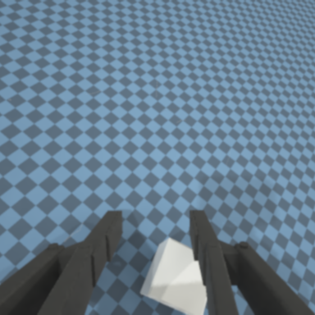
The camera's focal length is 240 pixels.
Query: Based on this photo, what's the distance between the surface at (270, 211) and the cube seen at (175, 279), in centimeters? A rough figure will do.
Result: 12 centimeters.
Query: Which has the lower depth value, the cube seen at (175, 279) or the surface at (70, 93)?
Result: The cube seen at (175, 279).
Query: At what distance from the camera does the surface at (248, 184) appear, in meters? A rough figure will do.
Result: 0.21 meters.
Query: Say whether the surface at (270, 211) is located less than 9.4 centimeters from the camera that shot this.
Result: No.
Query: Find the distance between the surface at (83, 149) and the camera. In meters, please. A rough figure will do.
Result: 0.20 meters.
